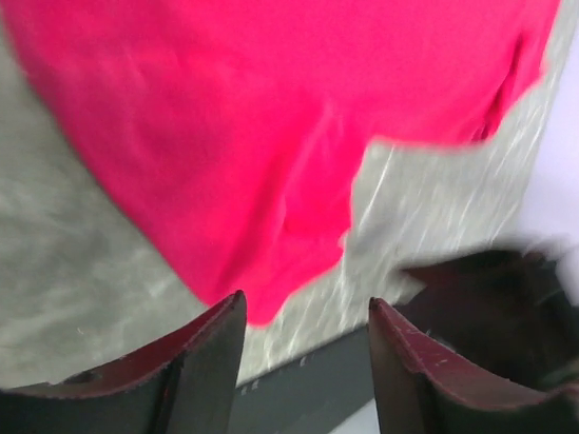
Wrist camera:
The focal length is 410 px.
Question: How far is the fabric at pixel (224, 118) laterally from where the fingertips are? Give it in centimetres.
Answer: Around 4.5 centimetres to the left.

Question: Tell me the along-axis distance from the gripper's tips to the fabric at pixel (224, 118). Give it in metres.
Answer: Approximately 0.104 metres.

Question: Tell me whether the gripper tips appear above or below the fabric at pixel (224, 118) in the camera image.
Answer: The gripper tips appear below the fabric at pixel (224, 118) in the camera image.

